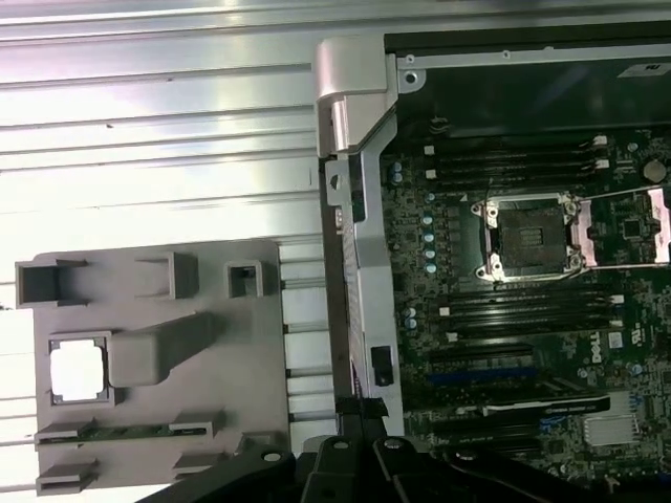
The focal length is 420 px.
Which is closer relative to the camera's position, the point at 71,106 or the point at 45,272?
the point at 45,272

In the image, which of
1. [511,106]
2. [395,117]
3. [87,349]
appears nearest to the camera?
[395,117]

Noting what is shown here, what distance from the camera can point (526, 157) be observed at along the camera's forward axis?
362mm

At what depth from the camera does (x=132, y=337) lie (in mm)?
227

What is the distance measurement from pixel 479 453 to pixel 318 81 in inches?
7.34

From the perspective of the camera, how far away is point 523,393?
30.2 centimetres

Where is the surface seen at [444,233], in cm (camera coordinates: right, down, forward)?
(9.4, -2.0, 35.9)

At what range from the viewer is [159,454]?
36.0 cm

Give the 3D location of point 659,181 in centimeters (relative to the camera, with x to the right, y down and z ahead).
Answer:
(28.9, -6.7, 36.4)

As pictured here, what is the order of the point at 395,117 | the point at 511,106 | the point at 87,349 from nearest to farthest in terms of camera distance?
the point at 395,117
the point at 511,106
the point at 87,349

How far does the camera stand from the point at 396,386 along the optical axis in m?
0.20

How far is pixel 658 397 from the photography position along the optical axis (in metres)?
0.36

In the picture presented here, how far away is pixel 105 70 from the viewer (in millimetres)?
378

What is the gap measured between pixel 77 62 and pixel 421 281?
1.220 feet

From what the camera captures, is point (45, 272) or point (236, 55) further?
point (236, 55)

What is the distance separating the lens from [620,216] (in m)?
0.36

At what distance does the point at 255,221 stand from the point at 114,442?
0.716 feet

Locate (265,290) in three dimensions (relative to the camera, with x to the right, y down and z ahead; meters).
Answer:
(-0.057, 0.028, 0.343)

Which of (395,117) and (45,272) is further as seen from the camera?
(45,272)

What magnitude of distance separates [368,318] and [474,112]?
19.3cm

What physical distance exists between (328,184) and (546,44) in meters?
0.14

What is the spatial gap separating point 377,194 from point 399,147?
156 mm

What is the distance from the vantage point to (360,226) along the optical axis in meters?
0.22
